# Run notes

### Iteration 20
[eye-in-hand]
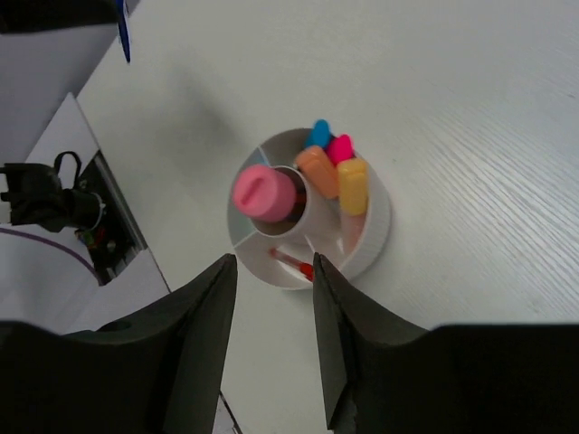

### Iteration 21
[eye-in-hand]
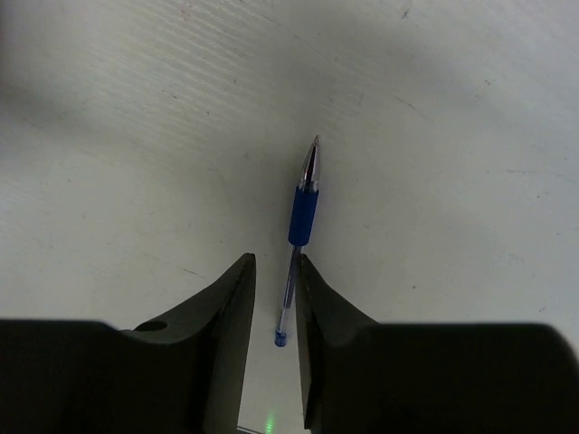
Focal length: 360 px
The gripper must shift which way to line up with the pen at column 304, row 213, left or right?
right
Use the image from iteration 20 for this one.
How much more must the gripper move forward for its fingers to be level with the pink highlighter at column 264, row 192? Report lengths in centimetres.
10.3
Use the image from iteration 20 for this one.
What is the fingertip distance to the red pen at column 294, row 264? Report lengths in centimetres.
19.6
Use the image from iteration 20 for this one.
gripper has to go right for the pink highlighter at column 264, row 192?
No
